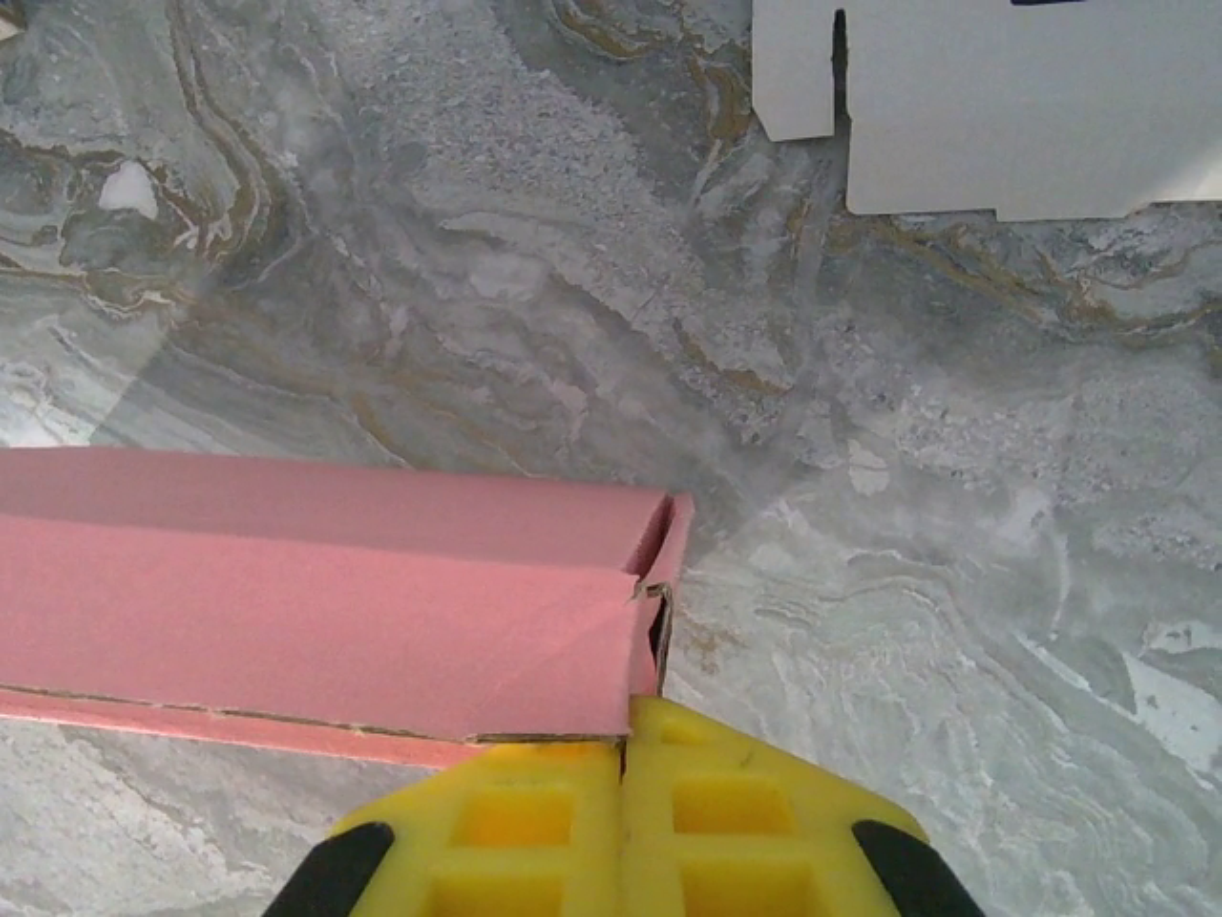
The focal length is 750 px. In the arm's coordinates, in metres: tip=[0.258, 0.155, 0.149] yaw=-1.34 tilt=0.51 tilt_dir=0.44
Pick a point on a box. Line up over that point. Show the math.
Box: pixel (325, 593)
Where the gripper would land: (671, 600)
Offset right in the image: about -0.039 m
Offset up in the image: about 0.019 m
Image right, in the arm's axes = (cos(yaw), sin(yaw)) = (cos(-1.34), sin(-1.34)) = (0.229, -0.973)
Image up, in the arm's axes = (-sin(yaw), cos(yaw)) = (0.973, 0.229)
Move = offset right * image right + offset up * image up = -0.039 * (0.229, -0.973) + 0.019 * (0.973, 0.229) = (0.010, 0.042) m
Goal = tip + move = (0.258, 0.155) + (0.010, 0.042) = (0.268, 0.197) m
Length of the move = sqrt(0.010^2 + 0.042^2) = 0.043 m
Lined up before moving (within 0.02 m)? 0.043 >= 0.02, so no
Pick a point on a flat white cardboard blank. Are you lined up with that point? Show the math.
Flat white cardboard blank: pixel (993, 98)
Where the gripper would land: (671, 600)
Offset right in the image: about 0.095 m
Offset up in the image: about 0.140 m
Image right, in the arm's axes = (cos(yaw), sin(yaw)) = (cos(-1.34), sin(-1.34)) = (0.229, -0.973)
Image up, in the arm's axes = (-sin(yaw), cos(yaw)) = (0.973, 0.229)
Move = offset right * image right + offset up * image up = 0.095 * (0.229, -0.973) + 0.140 * (0.973, 0.229) = (0.158, -0.060) m
Goal = tip + move = (0.258, 0.155) + (0.158, -0.060) = (0.416, 0.095) m
Length of the move = sqrt(0.158^2 + (-0.060)^2) = 0.169 m
Lined up (within 0.02 m)? 0.169 >= 0.02, so no
